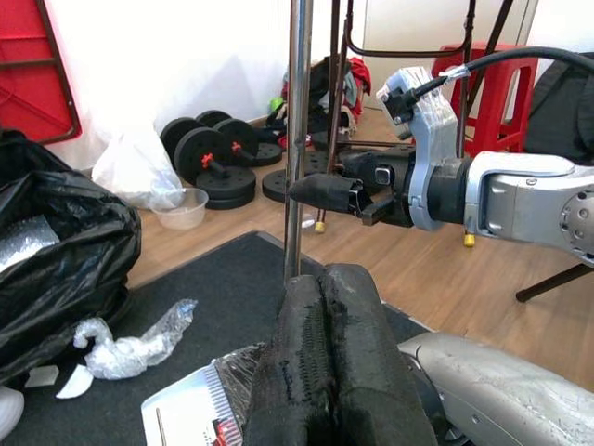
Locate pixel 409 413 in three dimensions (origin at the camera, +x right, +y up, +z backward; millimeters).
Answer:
(19, -34, -67)

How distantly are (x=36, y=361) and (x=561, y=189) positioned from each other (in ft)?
2.333

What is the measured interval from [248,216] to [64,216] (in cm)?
48.4

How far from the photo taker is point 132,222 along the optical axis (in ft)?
2.364

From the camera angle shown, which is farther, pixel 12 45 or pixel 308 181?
pixel 12 45

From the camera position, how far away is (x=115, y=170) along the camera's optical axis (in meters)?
1.110

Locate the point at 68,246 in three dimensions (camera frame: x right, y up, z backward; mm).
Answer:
(-399, -39, -635)

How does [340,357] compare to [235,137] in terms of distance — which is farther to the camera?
[235,137]

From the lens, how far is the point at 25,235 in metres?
0.748

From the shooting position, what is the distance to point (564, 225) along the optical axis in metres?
0.234

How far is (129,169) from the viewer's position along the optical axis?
1.116m

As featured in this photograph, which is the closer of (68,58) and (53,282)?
(53,282)

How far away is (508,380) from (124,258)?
0.641 meters

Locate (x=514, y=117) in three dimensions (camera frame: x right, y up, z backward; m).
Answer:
(0.774, 0.387, -1.366)

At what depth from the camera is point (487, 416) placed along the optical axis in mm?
296

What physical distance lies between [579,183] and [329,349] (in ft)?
0.743

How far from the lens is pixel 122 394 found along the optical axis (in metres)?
0.611

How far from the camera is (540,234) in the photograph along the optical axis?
24.7 centimetres

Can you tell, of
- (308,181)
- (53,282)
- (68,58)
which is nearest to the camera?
(308,181)

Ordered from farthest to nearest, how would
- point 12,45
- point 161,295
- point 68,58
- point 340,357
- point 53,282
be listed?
point 68,58 > point 12,45 > point 161,295 > point 53,282 > point 340,357

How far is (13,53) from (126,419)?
3.149ft

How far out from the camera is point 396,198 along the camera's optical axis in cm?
29.3

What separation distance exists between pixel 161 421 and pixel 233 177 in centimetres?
77.5
